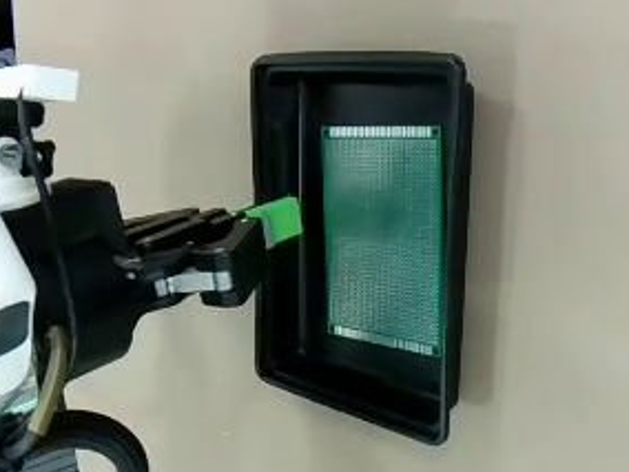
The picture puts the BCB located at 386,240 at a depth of 0.42 m.
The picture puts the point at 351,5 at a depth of 0.42 m.
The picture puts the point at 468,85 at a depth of 0.35 m.
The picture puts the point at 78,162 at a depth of 0.63 m.
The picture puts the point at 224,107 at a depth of 0.49 m.
